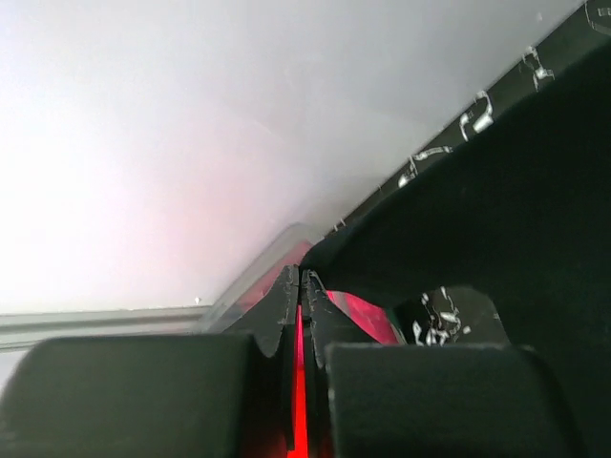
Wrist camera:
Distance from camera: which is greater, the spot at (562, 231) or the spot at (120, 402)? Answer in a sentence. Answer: As for the spot at (562, 231) and the spot at (120, 402), the farther away is the spot at (562, 231).
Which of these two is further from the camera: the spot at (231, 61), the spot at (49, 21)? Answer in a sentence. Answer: Between the spot at (231, 61) and the spot at (49, 21), the more distant from the lens is the spot at (231, 61).
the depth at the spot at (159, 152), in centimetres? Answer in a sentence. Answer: From where the picture was taken, the spot at (159, 152) is about 24.5 cm away.
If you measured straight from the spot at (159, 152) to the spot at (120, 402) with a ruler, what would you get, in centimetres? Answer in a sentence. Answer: The estimated distance from the spot at (120, 402) to the spot at (159, 152) is 23.9 cm.
